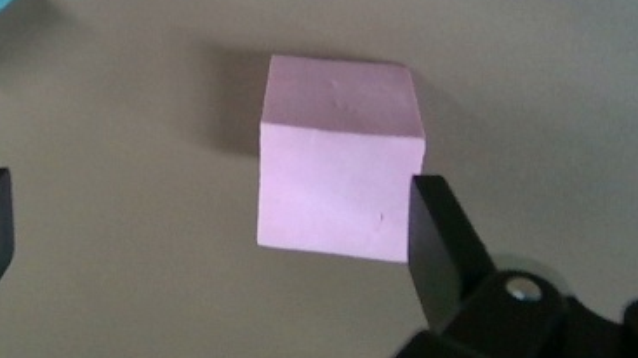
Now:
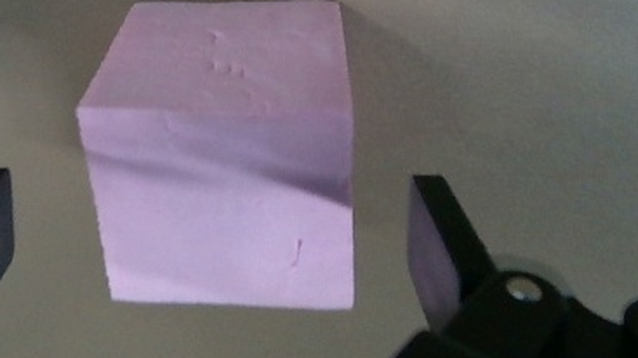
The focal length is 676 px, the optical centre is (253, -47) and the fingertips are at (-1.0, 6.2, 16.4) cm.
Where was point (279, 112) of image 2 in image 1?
[380, 135]
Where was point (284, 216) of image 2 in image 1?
[374, 198]
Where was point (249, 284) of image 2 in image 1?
[347, 240]
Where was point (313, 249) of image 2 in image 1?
[390, 221]
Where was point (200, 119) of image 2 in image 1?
[332, 136]
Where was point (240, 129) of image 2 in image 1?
[355, 144]
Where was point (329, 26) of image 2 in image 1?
[404, 83]
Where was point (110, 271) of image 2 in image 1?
[259, 226]
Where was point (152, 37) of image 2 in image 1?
[291, 81]
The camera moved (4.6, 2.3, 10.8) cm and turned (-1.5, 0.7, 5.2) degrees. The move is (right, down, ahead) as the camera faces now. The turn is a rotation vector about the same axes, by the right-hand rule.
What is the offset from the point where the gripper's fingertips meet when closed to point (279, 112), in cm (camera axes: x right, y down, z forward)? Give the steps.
Match in image 1: (380, 135)
Lens distortion: small
Without the rotation = (380, 135) rotated by (1.5, -0.7, -5.2) degrees = (386, 104)
Shift in x = 386 − 279 = 107 px
Pixels from centre = 386 − 253 = 133 px
Depth = (focal length × move right − pixels from centre × move ahead) ÷ shift = (676 × 4.6 − 133 × 10.8) ÷ 107 = (3109.6 − 1436.4) ÷ 107 = 1673.2 ÷ 107 = 15.6 cm
Right of the camera = (x − centre x) × depth ÷ focal length = (279 − 253) × 15.6 ÷ 676 = 0.6 cm
Down from the camera = (y − centre y) × depth ÷ focal length = (112 − (-47)) × 15.6 ÷ 676 = 3.7 cm
Offset = (right, down, depth) − fingertips = (0.6, 3.7, 15.6) − (-1.0, 6.2, 16.4) = (1.6, -2.5, -0.8) cm
Between the fingers? no
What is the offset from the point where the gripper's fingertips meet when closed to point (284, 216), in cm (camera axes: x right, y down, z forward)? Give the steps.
Match in image 1: (374, 198)
Lens distortion: small
Without the rotation = (374, 198) rotated by (1.5, -0.7, -5.2) degrees = (385, 166)
Shift in x = 385 − 284 = 101 px
Pixels from centre = 385 − 253 = 132 px
Depth = (focal length × move right − pixels from centre × move ahead) ÷ shift = (676 × 4.6 − 132 × 10.8) ÷ 101 = (3109.6 − 1425.6) ÷ 101 = 1684 ÷ 101 = 16.7 cm
Right of the camera = (x − centre x) × depth ÷ focal length = (284 − 253) × 16.7 ÷ 676 = 0.8 cm
Down from the camera = (y − centre y) × depth ÷ focal length = (216 − (-47)) × 16.7 ÷ 676 = 6.5 cm
Offset = (right, down, depth) − fingertips = (0.8, 6.5, 16.7) − (-1.0, 6.2, 16.4) = (1.8, 0.3, 0.3) cm
Between the fingers? yes
